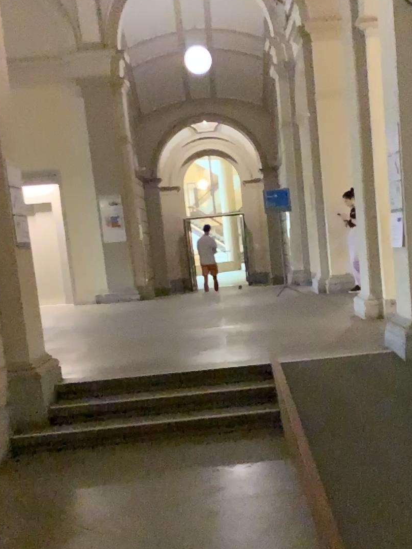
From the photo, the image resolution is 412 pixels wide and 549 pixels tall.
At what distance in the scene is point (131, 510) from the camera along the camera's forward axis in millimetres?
4452

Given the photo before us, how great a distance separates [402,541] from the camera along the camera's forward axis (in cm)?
337

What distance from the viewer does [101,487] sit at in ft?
16.2

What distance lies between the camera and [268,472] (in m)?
4.83
